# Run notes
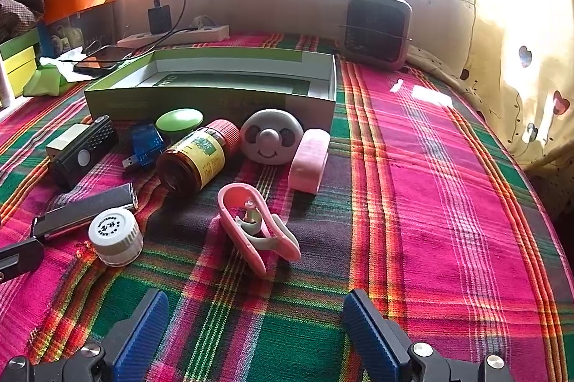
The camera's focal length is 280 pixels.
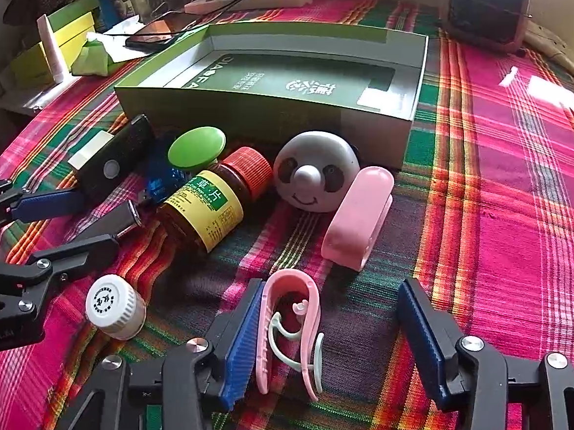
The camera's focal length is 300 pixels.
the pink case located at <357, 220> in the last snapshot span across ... 0.020 meters.
